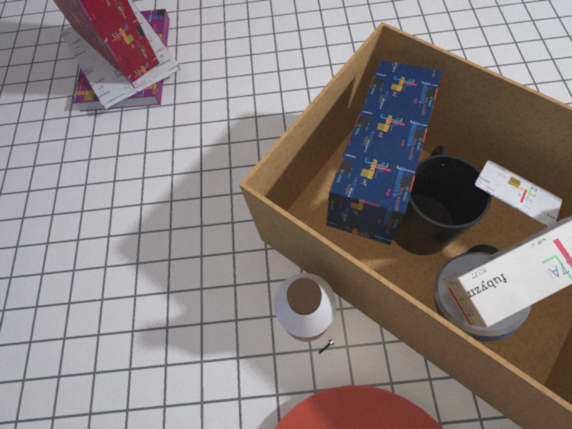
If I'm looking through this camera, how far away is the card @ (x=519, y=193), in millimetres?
~380 mm
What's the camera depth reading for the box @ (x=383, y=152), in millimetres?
~332 mm
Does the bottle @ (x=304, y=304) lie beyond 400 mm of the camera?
no
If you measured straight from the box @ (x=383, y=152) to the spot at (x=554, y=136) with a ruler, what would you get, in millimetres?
~205 mm
